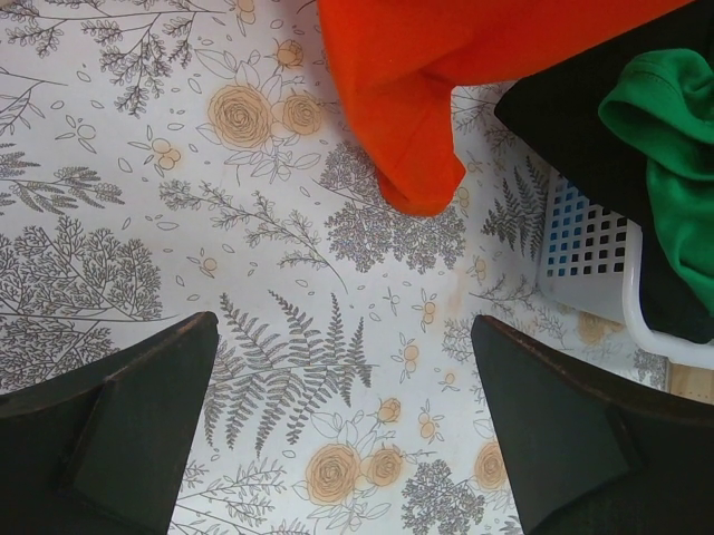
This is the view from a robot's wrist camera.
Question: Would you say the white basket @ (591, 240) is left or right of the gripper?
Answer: right

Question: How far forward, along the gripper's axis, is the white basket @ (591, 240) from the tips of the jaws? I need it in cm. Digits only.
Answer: 14.5

